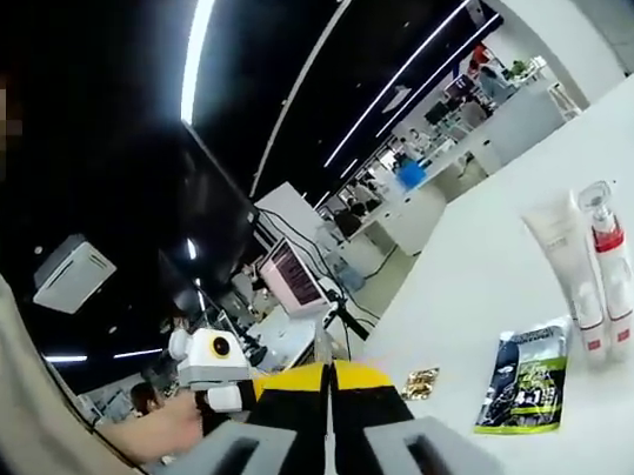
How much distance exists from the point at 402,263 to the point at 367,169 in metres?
2.913

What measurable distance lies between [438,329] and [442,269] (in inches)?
9.67

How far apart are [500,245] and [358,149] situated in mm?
5606

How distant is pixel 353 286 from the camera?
3.892 metres

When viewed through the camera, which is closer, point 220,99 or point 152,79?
point 152,79

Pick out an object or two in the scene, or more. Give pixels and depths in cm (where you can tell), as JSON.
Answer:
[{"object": "tube", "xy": [561, 271]}, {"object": "bottle", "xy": [608, 271]}, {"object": "small gold packet", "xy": [422, 382], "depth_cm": 33.8}]

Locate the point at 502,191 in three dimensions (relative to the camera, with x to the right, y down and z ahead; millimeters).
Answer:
(629, -170, 659)

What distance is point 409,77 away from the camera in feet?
14.326

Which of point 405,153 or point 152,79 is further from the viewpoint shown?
point 405,153

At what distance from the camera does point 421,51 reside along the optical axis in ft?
10.731

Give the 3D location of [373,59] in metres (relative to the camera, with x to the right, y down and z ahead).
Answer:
(0.853, -2.885, 3.144)

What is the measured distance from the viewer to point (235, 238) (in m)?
0.658

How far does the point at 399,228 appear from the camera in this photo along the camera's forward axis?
9.778 feet

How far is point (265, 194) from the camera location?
203.56 inches

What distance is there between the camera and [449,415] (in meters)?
0.234

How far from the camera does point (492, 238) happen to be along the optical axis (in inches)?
20.52

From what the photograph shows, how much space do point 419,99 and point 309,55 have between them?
373.5cm

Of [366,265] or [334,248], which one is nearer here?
[366,265]
